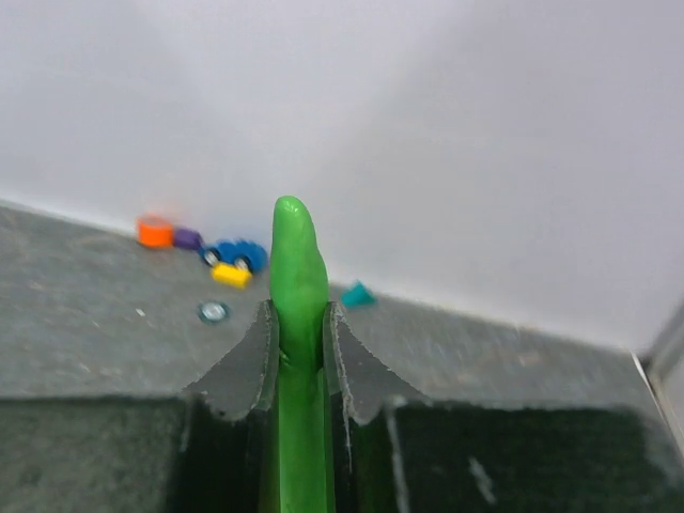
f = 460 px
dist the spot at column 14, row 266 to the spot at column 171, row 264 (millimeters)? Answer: 219
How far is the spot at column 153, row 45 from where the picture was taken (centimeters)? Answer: 58.0
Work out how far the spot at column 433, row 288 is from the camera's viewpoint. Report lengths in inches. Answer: 26.7
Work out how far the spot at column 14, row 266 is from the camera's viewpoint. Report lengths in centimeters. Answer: 62.5
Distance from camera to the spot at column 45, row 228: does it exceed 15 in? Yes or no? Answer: Yes
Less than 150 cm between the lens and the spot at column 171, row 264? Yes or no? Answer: Yes
